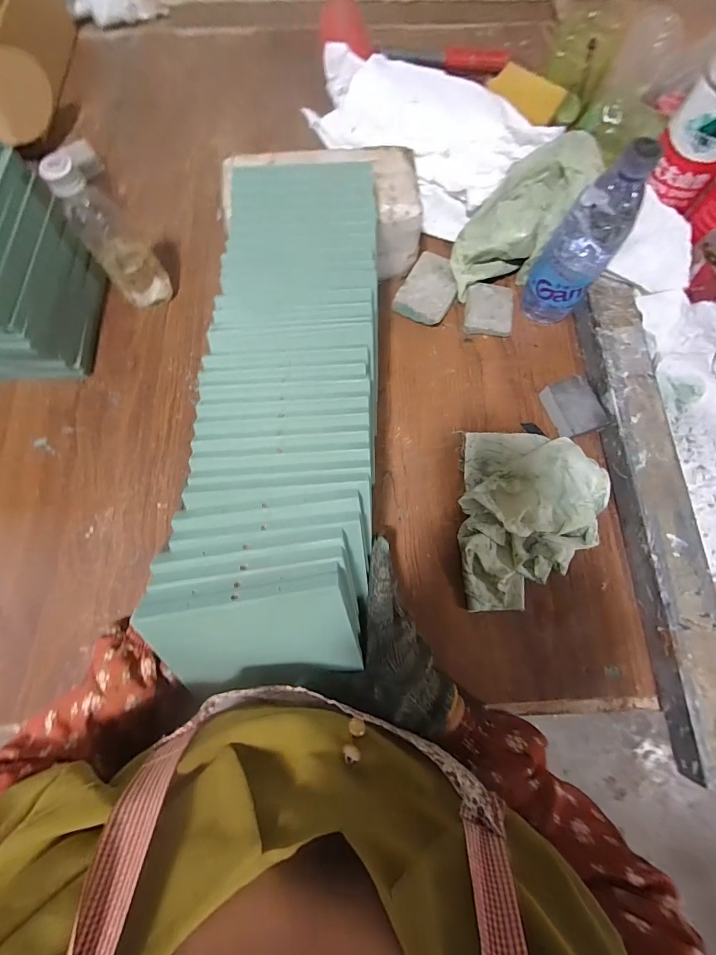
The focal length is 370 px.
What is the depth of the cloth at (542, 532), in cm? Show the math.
Edges: (521, 432), (520, 611)
Physical span ≈ 19.4 cm
Span in the image = sqrt((521 - 520)^2 + (611 - 432)^2) = 179 px
Depth = focal length * physical span / span in the image = 370 * 19.4 / 179 = 40.1 cm
